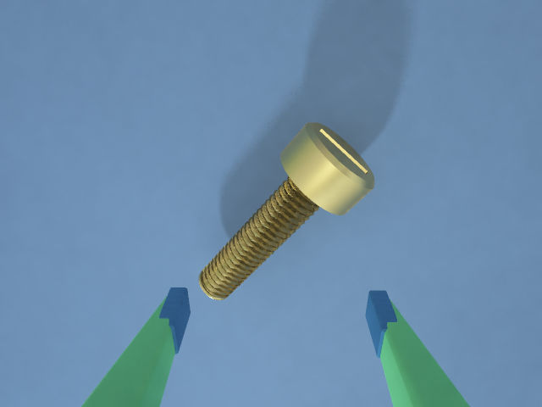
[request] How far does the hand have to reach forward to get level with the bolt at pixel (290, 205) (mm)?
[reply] 47 mm
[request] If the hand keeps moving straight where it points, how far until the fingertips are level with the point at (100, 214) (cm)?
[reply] 10.4 cm
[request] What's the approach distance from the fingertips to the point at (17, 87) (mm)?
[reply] 122 mm
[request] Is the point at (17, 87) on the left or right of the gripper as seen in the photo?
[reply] Left
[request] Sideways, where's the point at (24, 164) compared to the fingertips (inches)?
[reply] 6.3 in left
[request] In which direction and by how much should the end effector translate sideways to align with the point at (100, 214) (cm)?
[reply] 11.0 cm left
